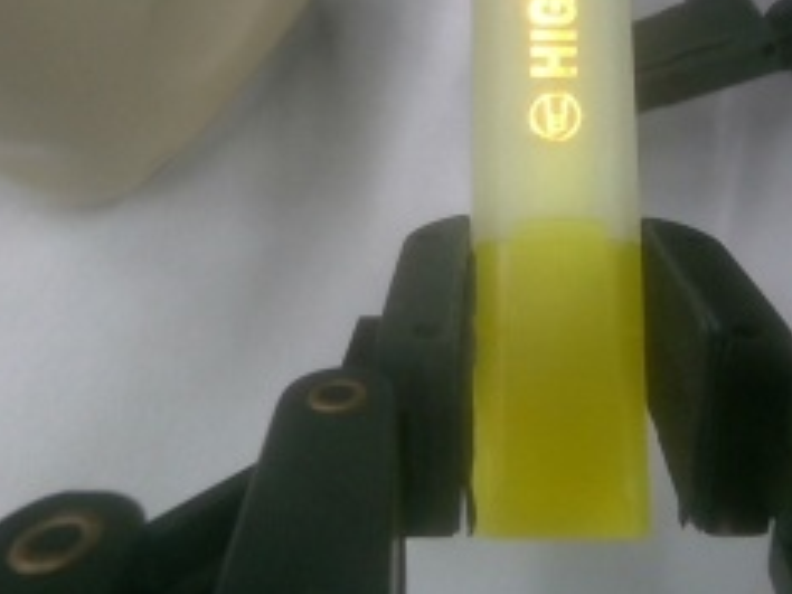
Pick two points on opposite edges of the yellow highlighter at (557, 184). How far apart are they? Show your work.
Actual span ≈ 2.1 cm
Edges: (474, 184), (635, 184)
Apparent span = 635 - 474 = 161 px
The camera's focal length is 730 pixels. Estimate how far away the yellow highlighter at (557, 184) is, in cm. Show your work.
Depth = focal length × actual span / apparent span = 730 × 2.1 / 161 = 9.5 cm
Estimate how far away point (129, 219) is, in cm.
15.0
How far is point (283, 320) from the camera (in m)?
0.15
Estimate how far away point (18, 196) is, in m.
0.15
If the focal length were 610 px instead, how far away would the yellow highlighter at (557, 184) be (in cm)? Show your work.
Depth = focal length × actual span / apparent span = 610 × 2.1 / 161 = 8.0 cm
